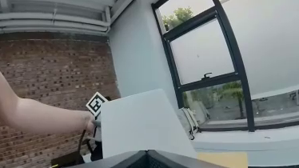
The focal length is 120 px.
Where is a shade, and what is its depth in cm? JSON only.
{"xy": [137, 122], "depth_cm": 21.1}
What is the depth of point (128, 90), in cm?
221.5
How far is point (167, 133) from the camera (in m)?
0.214
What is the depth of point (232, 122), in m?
1.363
